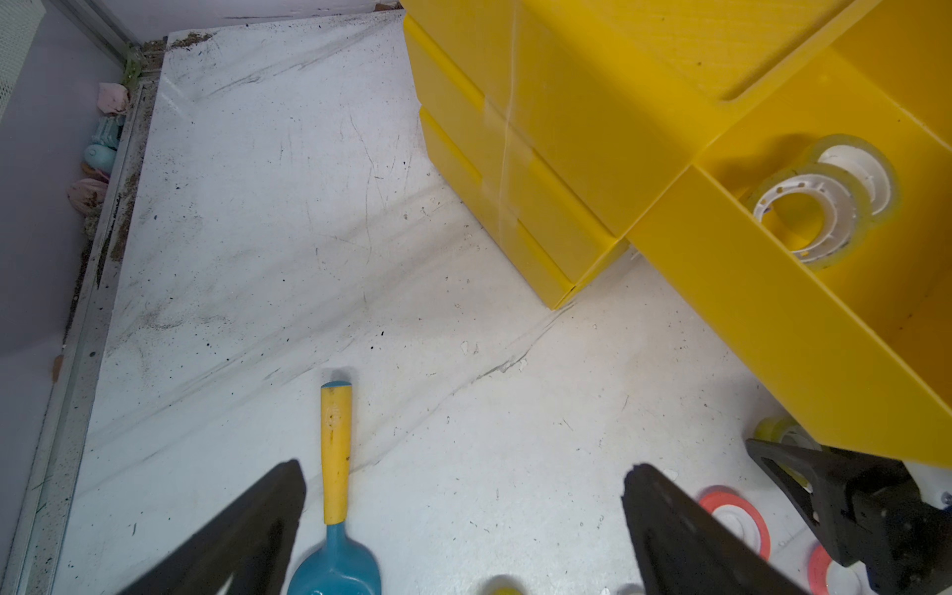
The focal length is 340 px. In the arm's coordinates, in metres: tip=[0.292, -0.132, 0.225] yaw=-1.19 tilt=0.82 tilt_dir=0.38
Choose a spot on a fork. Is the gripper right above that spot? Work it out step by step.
Fork: at (334, 453)
Where the gripper would land: (471, 444)
Gap right in the picture: about -0.111 m
Gap up in the picture: about -0.005 m
Picture right, in the arm's axes = (cos(yaw), sin(yaw)) = (cos(-1.19), sin(-1.19)) = (0.372, -0.928)
Picture up, in the arm's axes = (-sin(yaw), cos(yaw)) = (0.928, 0.372)
Move = gap right * picture right + gap up * picture up = -0.111 * (0.372, -0.928) + (-0.005) * (0.928, 0.372) = (-0.046, 0.101) m
Target = tip + move = (0.292, -0.132) + (-0.046, 0.101) = (0.246, -0.031) m
Distance to move = sqrt((-0.046)^2 + 0.101^2) = 0.111 m
Lined up (within 0.02 m)? 0.111 >= 0.02, so no
